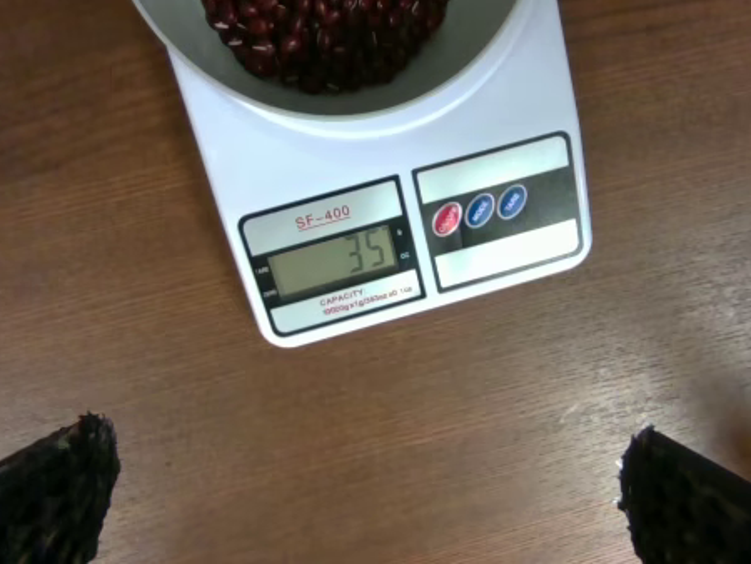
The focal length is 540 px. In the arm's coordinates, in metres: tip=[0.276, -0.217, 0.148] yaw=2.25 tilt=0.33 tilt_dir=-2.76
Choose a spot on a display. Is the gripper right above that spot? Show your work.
Display: pixel (351, 256)
Going straight down, the gripper lands at: (345, 297)
Offset right in the picture ≈ 0.003 m
Offset up in the picture ≈ 0.018 m
Picture right, in the arm's axes = (cos(yaw), sin(yaw)) = (cos(2.25), sin(2.25)) = (-0.628, 0.778)
Picture up, in the arm's axes = (-sin(yaw), cos(yaw)) = (-0.778, -0.628)
Move = offset right × picture right + offset up × picture up = 0.003 × (-0.628, 0.778) + 0.018 × (-0.778, -0.628) = (-0.016, -0.009) m
New position = tip + move = (0.276, -0.217) + (-0.016, -0.009) = (0.260, -0.226) m
Distance to move = √((-0.016)² + (-0.009)²) = 0.018 m
Lined up (within 0.02 m)? 0.018 < 0.02, so yes
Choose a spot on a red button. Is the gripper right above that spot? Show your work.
Red button: pixel (448, 219)
Going straight down, the gripper lands at: (345, 297)
Offset right in the picture ≈ 0.043 m
Offset up in the picture ≈ 0.033 m
Picture right, in the arm's axes = (cos(yaw), sin(yaw)) = (cos(2.25), sin(2.25)) = (-0.628, 0.778)
Picture up, in the arm's axes = (-sin(yaw), cos(yaw)) = (-0.778, -0.628)
Move = offset right × picture right + offset up × picture up = 0.043 × (-0.628, 0.778) + 0.033 × (-0.778, -0.628) = (-0.053, 0.013) m
New position = tip + move = (0.276, -0.217) + (-0.053, 0.013) = (0.223, -0.204) m
Distance to move = √((-0.053)² + 0.013²) = 0.055 m
Lined up (within 0.02 m)? 0.055 ≥ 0.02, so no
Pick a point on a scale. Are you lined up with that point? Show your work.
Scale: pixel (403, 211)
Going straight down, the gripper lands at: (345, 297)
Offset right in the picture ≈ 0.024 m
Offset up in the picture ≈ 0.037 m
Picture right, in the arm's axes = (cos(yaw), sin(yaw)) = (cos(2.25), sin(2.25)) = (-0.628, 0.778)
Picture up, in the arm's axes = (-sin(yaw), cos(yaw)) = (-0.778, -0.628)
Move = offset right × picture right + offset up × picture up = 0.024 × (-0.628, 0.778) + 0.037 × (-0.778, -0.628) = (-0.044, -0.005) m
New position = tip + move = (0.276, -0.217) + (-0.044, -0.005) = (0.232, -0.222) m
Distance to move = √((-0.044)² + (-0.005)²) = 0.044 m
Lined up (within 0.02 m)? 0.044 ≥ 0.02, so no
